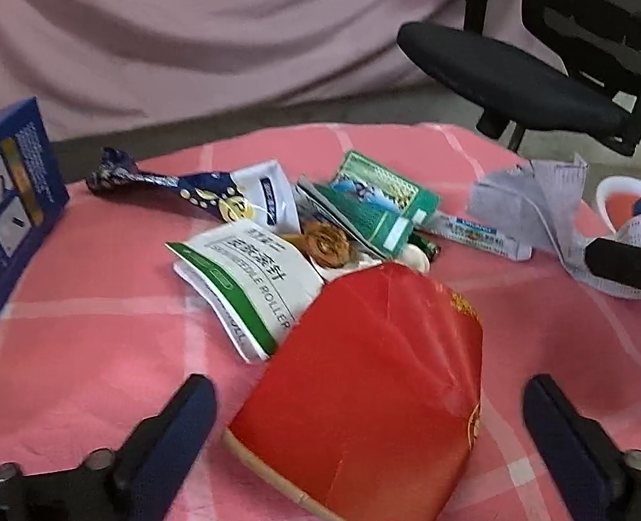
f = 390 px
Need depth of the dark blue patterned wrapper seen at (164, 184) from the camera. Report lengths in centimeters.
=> Approximately 20.9 centimeters.
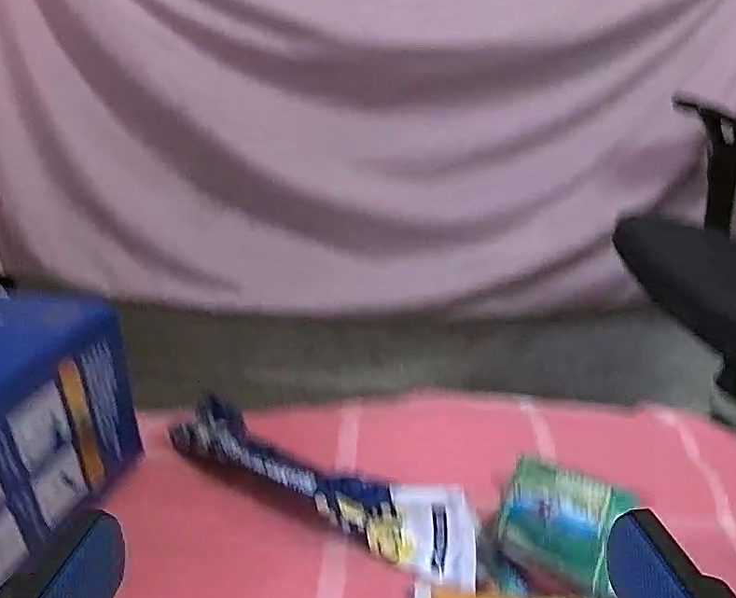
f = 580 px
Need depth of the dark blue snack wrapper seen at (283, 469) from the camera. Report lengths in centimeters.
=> Approximately 21.2 centimeters.
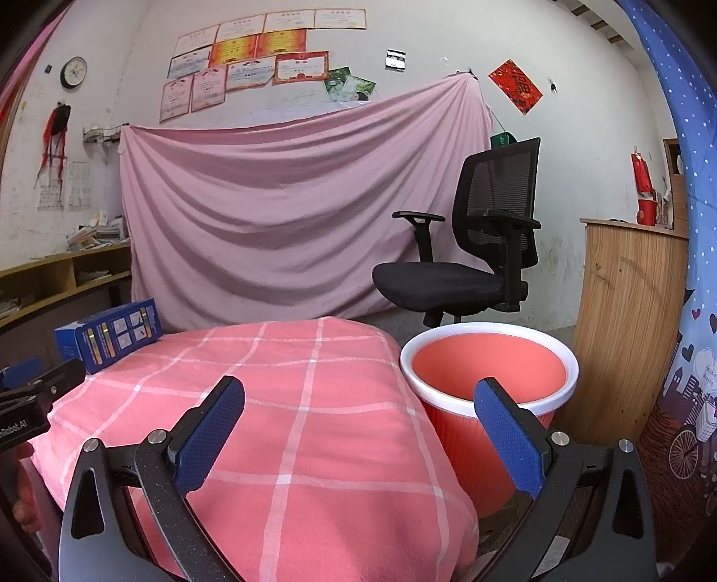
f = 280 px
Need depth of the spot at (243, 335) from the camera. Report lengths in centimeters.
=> Approximately 45.3 centimeters.
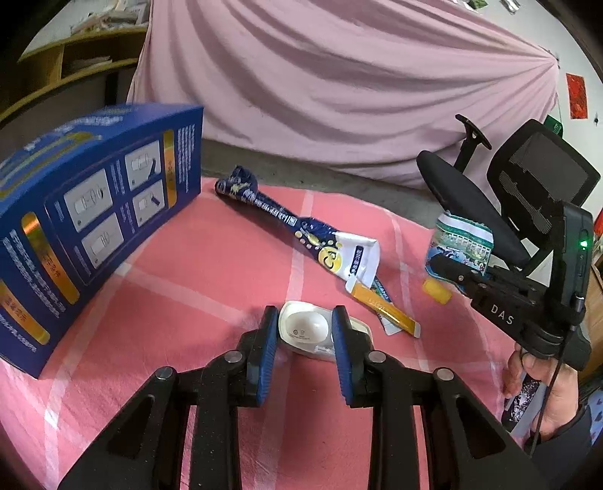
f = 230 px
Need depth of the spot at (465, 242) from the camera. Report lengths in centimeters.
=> Approximately 16.9 centimeters.
